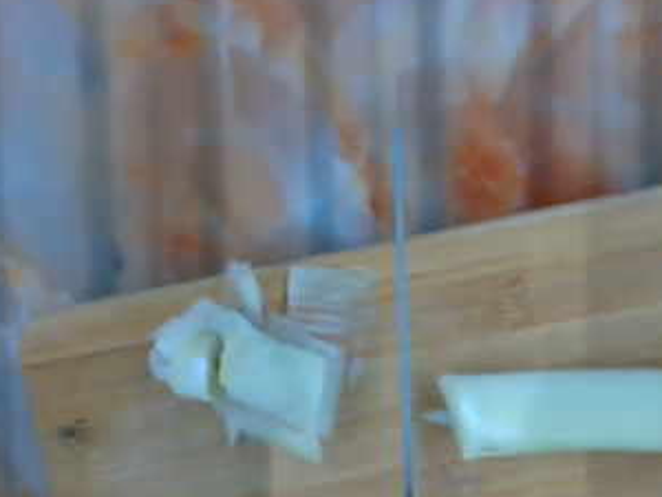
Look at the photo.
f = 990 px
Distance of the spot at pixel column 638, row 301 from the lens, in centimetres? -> 33.3cm.
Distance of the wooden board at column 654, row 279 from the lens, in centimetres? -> 33.3cm.
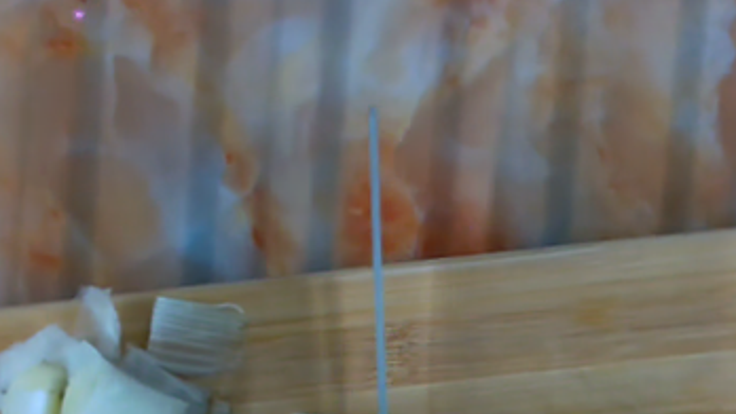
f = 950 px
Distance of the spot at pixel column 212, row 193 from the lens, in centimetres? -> 32.4cm.
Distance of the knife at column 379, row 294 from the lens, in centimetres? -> 30.2cm.
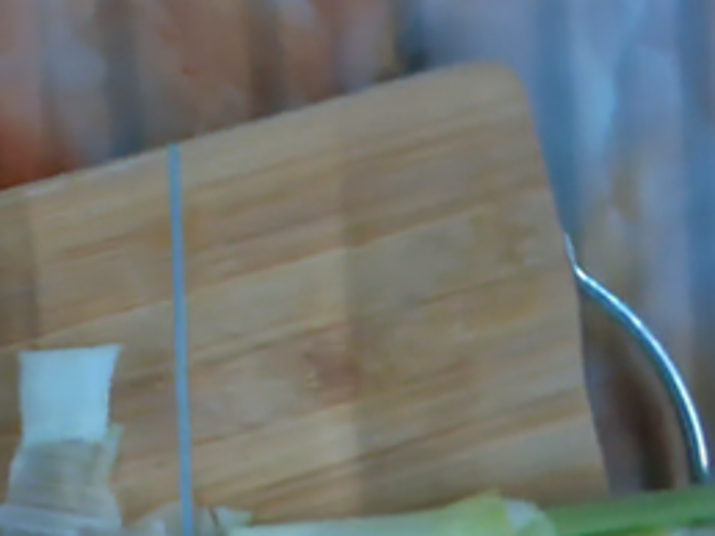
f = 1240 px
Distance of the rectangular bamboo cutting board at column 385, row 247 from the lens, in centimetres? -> 33.8cm.
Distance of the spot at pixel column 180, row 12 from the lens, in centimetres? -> 34.3cm.
